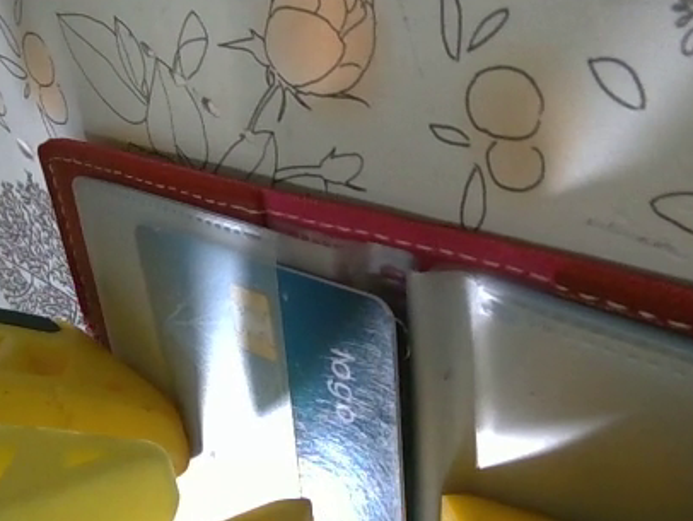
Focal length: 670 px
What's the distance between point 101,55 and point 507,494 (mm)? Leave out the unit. 94
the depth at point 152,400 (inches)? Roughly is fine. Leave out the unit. 5
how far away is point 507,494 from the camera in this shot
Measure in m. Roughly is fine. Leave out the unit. 0.08
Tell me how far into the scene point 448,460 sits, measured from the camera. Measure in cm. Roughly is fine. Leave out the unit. 9
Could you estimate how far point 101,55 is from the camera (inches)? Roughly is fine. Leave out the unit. 4
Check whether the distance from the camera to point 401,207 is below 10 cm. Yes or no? yes
